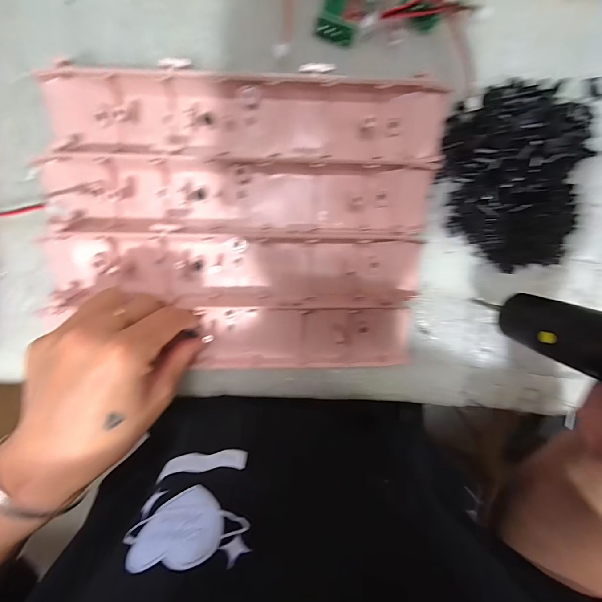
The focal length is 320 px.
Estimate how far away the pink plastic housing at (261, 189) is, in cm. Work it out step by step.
Opposite edges: (46, 187), (427, 202)
Actual size: about 27.5 cm
Size in the image = sqrt((427 - 46)^2 + (202 - 187)^2) = 381 px
Depth = focal length * actual size / size in the image = 320 * 27.5 / 381 = 23.1 cm
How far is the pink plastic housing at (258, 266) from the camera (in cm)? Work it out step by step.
Opposite edges: (52, 269), (418, 269)
Actual size: about 27.1 cm
Size in the image = 418 - 52 = 366 px
Depth = focal length * actual size / size in the image = 320 * 27.1 / 366 = 23.7 cm
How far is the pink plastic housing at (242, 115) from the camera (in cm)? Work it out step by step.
Opposite edges: (46, 107), (444, 125)
Actual size: about 27.9 cm
Size in the image = sqrt((444 - 46)^2 + (125 - 107)^2) = 398 px
Depth = focal length * actual size / size in the image = 320 * 27.9 / 398 = 22.4 cm
